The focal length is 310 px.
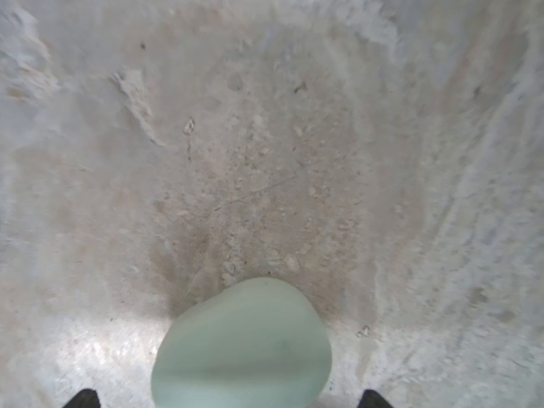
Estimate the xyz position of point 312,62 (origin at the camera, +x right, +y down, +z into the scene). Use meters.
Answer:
(0.012, -0.042, 0.107)

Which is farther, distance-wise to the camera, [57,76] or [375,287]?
[375,287]

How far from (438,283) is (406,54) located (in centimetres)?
7.5

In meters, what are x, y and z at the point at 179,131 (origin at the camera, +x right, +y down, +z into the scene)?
(-0.032, -0.023, 0.104)

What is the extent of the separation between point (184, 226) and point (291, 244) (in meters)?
0.039

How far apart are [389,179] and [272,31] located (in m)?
0.060

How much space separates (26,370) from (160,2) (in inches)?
5.51

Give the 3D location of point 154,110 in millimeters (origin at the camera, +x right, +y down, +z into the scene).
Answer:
(-40, -29, 102)

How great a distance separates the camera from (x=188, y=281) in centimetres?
11.1

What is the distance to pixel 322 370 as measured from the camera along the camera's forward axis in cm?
9.5

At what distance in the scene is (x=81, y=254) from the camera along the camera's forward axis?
0.344 feet

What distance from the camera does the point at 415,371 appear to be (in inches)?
5.02

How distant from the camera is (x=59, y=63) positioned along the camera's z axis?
0.315 ft

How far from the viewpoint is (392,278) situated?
0.121 m

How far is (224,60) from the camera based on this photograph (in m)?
0.103

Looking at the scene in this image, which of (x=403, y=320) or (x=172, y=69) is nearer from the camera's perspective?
(x=172, y=69)

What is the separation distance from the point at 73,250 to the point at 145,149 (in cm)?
4.5

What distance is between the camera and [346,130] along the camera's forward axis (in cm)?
11.1

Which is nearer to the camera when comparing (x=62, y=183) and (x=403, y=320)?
(x=62, y=183)

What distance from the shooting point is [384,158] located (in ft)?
0.374

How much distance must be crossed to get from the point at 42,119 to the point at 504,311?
179 millimetres
